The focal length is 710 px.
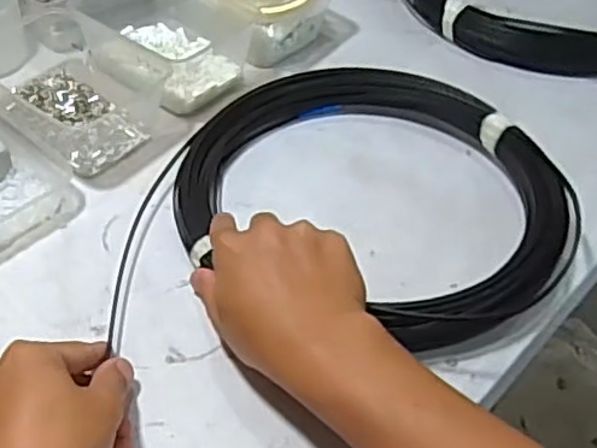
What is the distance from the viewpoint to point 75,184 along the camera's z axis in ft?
1.925

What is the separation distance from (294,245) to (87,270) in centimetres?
17.7

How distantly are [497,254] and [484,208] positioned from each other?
0.157 feet

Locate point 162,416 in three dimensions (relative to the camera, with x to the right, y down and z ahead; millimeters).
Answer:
(-87, 120, 454)

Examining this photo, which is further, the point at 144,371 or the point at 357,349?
the point at 144,371

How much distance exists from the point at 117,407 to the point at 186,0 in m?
0.478

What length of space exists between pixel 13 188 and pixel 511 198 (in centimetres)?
40.5

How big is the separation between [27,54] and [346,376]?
1.676ft

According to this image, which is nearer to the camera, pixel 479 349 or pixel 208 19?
pixel 479 349

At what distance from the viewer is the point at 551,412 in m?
1.341

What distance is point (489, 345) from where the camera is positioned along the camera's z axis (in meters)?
0.505

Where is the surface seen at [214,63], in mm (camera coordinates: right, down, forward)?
(-84, -160, 694)

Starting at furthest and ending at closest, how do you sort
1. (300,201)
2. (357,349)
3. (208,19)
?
(208,19), (300,201), (357,349)

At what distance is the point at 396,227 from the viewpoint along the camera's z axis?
583 mm

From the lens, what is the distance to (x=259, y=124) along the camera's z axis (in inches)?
25.53

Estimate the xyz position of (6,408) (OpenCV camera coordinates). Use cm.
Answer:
(-15.3, 9.7, 36.5)

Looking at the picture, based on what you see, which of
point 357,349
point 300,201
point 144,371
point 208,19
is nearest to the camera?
point 357,349

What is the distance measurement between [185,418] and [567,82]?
495 millimetres

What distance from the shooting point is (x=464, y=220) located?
1.920 ft

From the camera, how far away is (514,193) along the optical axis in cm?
60.3

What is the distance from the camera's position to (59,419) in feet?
1.196

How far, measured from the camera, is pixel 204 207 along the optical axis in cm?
55.3
